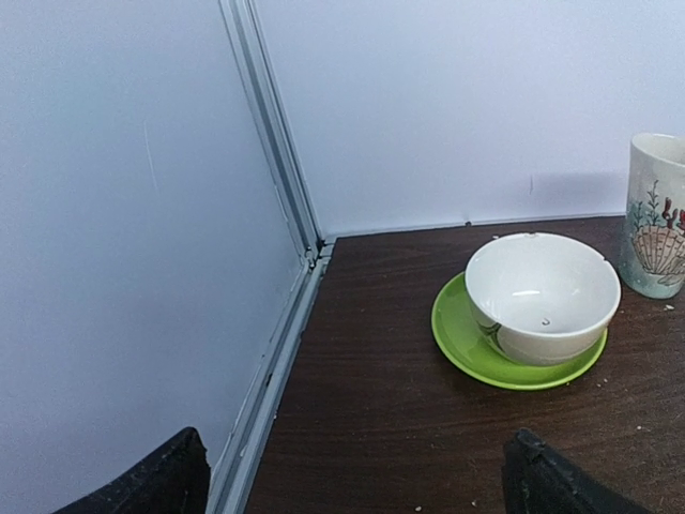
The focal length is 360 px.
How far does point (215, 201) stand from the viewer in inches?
12.64

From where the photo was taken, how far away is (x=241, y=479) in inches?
8.89

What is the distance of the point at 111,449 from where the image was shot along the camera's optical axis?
17.0 centimetres

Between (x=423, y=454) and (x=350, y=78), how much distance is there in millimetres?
397

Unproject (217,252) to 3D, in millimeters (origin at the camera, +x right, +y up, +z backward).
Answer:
(-125, 14, -320)

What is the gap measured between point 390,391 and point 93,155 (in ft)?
0.88

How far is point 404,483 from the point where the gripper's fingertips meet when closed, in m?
0.14

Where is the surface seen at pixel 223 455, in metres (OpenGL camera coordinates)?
(-0.110, -0.161, -0.267)

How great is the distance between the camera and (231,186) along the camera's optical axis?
13.85 inches

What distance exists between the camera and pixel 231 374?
12.49 inches

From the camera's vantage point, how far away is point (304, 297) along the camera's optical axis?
1.324 ft

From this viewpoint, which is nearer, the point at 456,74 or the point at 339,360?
the point at 339,360

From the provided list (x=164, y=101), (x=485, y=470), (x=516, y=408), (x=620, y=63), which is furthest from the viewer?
(x=620, y=63)

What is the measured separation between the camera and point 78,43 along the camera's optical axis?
0.16 m

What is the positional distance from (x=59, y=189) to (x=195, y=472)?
177 mm

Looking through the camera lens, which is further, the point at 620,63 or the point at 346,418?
the point at 620,63

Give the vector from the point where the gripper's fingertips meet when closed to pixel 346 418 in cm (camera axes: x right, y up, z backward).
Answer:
(-0.5, -6.0, -16.1)

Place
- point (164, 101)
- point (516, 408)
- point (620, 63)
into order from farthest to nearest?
point (620, 63) → point (164, 101) → point (516, 408)

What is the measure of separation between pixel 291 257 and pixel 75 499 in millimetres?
388

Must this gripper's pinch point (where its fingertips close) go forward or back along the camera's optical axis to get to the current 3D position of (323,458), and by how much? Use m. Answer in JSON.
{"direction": "forward", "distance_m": 0.135}

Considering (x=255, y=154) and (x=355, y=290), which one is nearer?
(x=355, y=290)

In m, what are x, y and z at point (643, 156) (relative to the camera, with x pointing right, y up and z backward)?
(0.236, 0.089, -0.216)

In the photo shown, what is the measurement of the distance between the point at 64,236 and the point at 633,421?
1.267 ft

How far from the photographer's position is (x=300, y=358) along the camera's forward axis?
31.5cm

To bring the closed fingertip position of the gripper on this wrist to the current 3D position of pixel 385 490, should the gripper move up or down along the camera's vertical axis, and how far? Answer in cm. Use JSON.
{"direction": "down", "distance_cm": 9.1}

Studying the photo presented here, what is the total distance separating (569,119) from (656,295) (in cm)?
23.6

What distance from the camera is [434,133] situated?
0.41 m
